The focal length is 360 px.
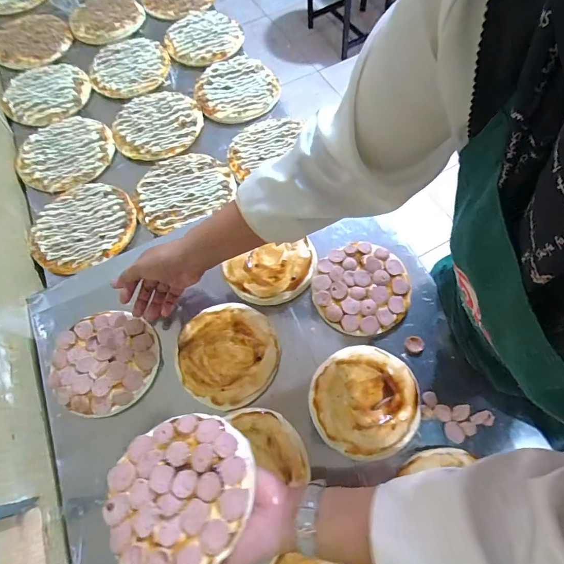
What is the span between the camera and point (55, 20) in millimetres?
1091

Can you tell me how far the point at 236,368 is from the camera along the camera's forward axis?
0.516m

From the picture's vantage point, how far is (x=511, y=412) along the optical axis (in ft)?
1.548

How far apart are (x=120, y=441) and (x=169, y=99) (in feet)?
2.476

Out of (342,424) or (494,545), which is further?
(342,424)

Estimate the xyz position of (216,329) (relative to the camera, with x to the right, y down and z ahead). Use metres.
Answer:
(-0.098, 0.072, 0.548)

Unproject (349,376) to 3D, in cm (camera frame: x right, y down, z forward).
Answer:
(9.6, 13.4, 50.2)

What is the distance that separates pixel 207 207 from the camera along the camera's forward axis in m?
0.735

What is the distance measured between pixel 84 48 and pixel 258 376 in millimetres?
1071

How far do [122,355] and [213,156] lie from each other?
49.4 cm

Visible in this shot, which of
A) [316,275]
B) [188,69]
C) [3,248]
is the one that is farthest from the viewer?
[188,69]

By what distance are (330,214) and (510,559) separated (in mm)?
338

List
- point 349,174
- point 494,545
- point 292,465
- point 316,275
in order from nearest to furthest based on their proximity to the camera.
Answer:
point 494,545 < point 349,174 < point 292,465 < point 316,275

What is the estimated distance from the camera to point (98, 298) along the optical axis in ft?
2.054

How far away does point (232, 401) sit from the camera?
19.81 inches

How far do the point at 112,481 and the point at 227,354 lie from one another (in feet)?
0.660

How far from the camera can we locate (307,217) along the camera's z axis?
1.369 feet

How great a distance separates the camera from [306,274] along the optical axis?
57.2cm

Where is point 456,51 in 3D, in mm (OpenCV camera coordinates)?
(107, -141, 212)

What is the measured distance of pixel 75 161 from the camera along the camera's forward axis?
0.832 m

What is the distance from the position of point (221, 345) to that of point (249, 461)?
19.5cm

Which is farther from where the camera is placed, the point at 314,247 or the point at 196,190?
the point at 196,190

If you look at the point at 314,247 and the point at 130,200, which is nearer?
the point at 314,247
